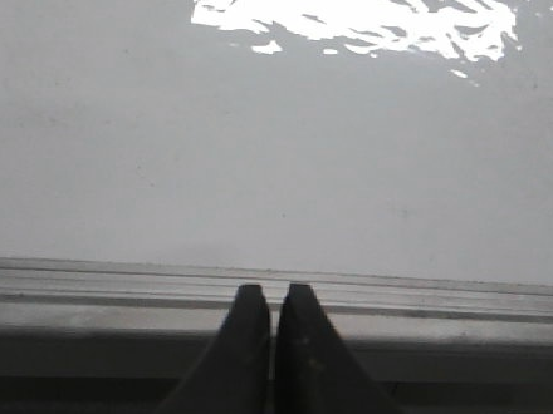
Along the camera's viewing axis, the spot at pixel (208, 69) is 0.19 m out.
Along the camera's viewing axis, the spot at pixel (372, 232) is 0.19 m out.
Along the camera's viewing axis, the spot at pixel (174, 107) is 0.19 m out.
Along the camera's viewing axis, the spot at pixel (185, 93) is 0.19 m out.
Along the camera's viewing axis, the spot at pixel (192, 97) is 0.19 m out.
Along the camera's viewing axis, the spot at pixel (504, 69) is 0.21 m out.
